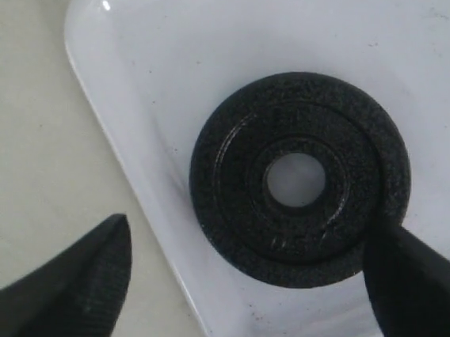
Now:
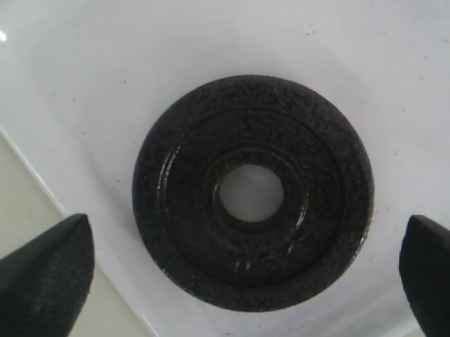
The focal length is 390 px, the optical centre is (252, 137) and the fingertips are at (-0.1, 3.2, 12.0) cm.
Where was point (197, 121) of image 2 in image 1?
[261, 107]
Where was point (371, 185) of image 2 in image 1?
[408, 188]
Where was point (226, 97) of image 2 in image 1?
[290, 90]
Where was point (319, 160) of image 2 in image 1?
[364, 160]
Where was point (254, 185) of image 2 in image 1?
[299, 173]
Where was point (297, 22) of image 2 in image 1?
[362, 33]
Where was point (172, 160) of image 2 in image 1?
[231, 138]
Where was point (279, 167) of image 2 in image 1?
[328, 159]
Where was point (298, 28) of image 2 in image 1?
[362, 37]
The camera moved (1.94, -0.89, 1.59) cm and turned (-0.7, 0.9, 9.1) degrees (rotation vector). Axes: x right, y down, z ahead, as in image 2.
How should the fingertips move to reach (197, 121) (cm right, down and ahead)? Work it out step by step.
In image 1: (261, 107)
Lens distortion: small
Corrected for the turn = (261, 107) rotated by (0.7, -0.9, -9.1) degrees = (250, 102)
Shift in x = 250 - 197 = 53 px
Pixels from centre = 250 - 252 = -2 px
Depth = (focal length × move right - pixels from centre × move ahead) / shift = (390 × 1.94 - (-2) × 1.59) / 53 = (756.6 - (-3.18)) / 53 = 759.78 / 53 = 14.3 cm
Right of the camera = (x - centre x) × depth / focal length = (197 - 252) × 14.3 / 390 = -2.0 cm
Down from the camera = (y - centre y) × depth / focal length = (121 - 137) × 14.3 / 390 = -0.6 cm
Offset = (right, down, depth) - fingertips = (-2.0, -0.6, 14.3) - (-0.1, 3.2, 12.0) = (-1.9, -3.8, 2.3) cm
Would the fingertips close on that exact spot? no
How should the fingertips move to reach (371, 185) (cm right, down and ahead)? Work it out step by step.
In image 1: (408, 188)
Lens distortion: small
Corrected for the turn = (408, 188) rotated by (0.7, -0.9, -9.1) degrees = (406, 158)
Shift in x = 406 - 371 = 35 px
Pixels from centre = 406 - 252 = 154 px
Depth = (focal length × move right - pixels from centre × move ahead) / shift = (390 × 1.94 - 154 × 1.59) / 35 = (756.6 - 244.86) / 35 = 511.74 / 35 = 14.6 cm
Right of the camera = (x - centre x) × depth / focal length = (371 - 252) × 14.6 / 390 = 4.5 cm
Down from the camera = (y - centre y) × depth / focal length = (185 - 137) × 14.6 / 390 = 1.8 cm
Offset = (right, down, depth) - fingertips = (4.5, 1.8, 14.6) - (-0.1, 3.2, 12.0) = (4.6, -1.4, 2.6) cm
Would the fingertips close on that exact spot? no
